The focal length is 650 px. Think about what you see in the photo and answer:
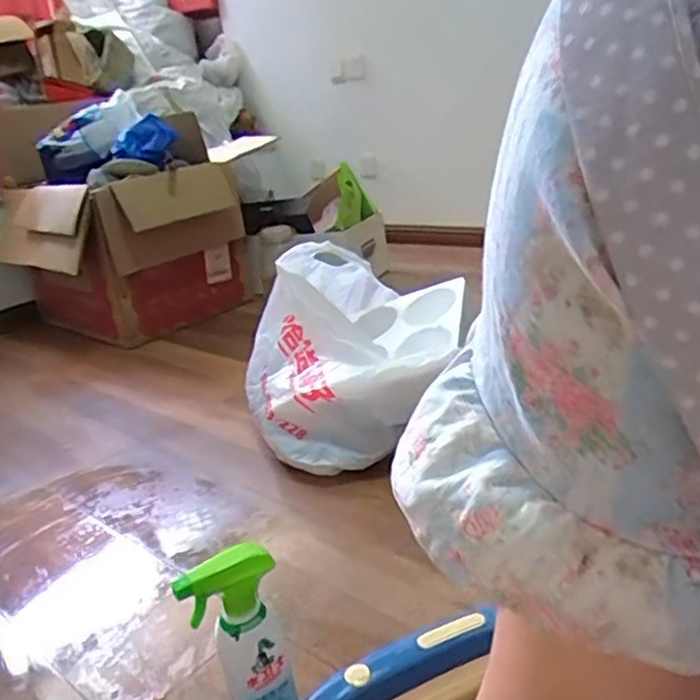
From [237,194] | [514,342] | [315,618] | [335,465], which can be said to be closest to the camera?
[514,342]

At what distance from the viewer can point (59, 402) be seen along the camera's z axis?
5.206 feet

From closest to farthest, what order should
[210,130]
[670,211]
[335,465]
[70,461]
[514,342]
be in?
[670,211]
[514,342]
[335,465]
[70,461]
[210,130]

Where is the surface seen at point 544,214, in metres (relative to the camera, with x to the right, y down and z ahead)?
(0.048, -0.034, 0.161)

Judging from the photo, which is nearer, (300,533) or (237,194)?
(300,533)

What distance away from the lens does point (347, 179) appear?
214.2 centimetres

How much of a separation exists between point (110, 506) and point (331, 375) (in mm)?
457

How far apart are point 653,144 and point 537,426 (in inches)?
3.20

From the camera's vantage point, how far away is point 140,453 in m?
1.307

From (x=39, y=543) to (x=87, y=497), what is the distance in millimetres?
126

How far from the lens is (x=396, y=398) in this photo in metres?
1.069

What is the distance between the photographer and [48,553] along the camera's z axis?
1054 millimetres

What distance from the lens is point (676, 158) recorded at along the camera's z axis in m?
0.132

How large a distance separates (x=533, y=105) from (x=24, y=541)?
1.145 m

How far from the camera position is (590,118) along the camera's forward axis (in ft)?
0.479

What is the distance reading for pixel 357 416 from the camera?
1095mm

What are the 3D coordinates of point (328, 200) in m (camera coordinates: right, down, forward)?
(-0.071, -0.497, 2.173)

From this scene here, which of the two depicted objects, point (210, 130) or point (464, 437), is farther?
point (210, 130)

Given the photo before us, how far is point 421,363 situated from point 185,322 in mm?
1214

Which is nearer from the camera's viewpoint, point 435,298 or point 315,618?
point 315,618

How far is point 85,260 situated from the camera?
5.959 feet

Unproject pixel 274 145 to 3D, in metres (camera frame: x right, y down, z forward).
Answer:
(-0.282, -0.768, 2.442)

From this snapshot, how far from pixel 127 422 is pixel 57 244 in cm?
60.9
